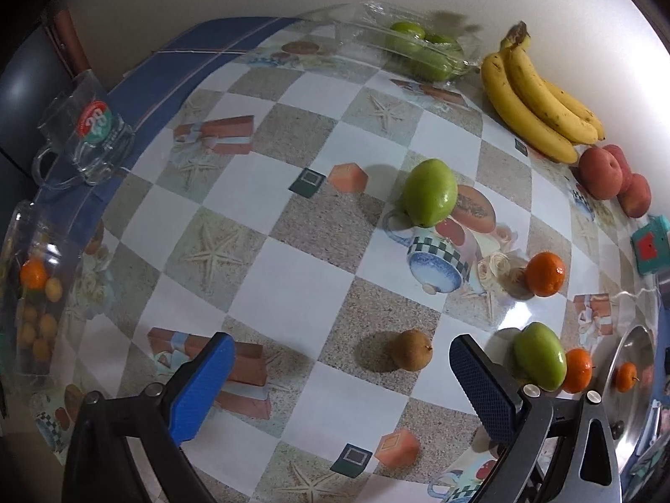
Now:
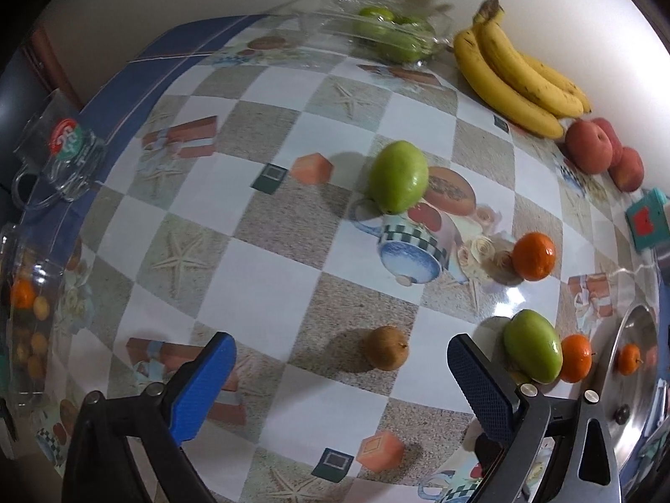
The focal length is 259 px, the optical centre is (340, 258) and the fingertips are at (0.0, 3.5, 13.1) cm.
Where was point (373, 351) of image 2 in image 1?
[399, 352]
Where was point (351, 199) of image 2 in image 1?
[384, 210]
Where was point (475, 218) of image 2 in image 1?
[494, 235]
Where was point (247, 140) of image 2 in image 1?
[285, 142]
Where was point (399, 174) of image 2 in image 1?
[432, 191]
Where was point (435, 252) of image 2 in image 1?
[458, 265]
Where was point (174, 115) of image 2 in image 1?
[208, 110]
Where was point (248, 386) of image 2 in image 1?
[276, 382]
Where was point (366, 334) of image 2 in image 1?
[393, 336]
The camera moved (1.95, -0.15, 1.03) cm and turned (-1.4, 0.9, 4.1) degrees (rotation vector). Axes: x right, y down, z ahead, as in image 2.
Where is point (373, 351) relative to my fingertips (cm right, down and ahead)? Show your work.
Match in image 1: (399, 352)
Lens distortion: too large to triangulate
Depth by eye: about 13.3 cm
Right of the camera: about 1.8 cm
Down from the camera: about 5.0 cm
From the fingertips = (right, down, depth) - fingertips = (1.8, 5.0, 13.3) - (0.0, 3.5, 13.1) = (1.8, 1.5, 0.2) cm
Would the fingertips close on that exact spot? maybe
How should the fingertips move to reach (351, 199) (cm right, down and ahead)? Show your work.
Match in image 1: (384, 210)
Lens distortion: small
With the camera's turn undone = (384, 210) rotated by (1.4, -0.9, -4.1) degrees = (376, 201)
Shift in x = 376 - 351 = 25 px
Pixels from centre = 376 - 340 = 36 px
Depth = (focal length * move right - pixels from centre * move ahead) / shift = (259 * 1.95 - 36 * 1.03) / 25 = (505.05 - 37.08) / 25 = 467.97 / 25 = 18.7 cm
Right of the camera = (x - centre x) * depth / focal length = (351 - 340) * 18.7 / 259 = 0.8 cm
Down from the camera = (y - centre y) * depth / focal length = (199 - 258) * 18.7 / 259 = -4.3 cm
From the fingertips = (right, down, depth) - fingertips = (0.8, -4.3, 18.7) - (0.0, 3.5, 13.1) = (0.8, -7.8, 5.6) cm
Would the fingertips close on that exact spot? no
